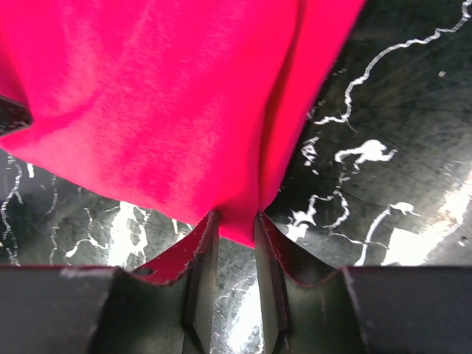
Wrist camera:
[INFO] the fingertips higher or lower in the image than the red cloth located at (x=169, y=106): lower
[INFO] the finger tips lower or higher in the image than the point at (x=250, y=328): higher
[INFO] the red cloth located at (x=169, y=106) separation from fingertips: 0.063 meters
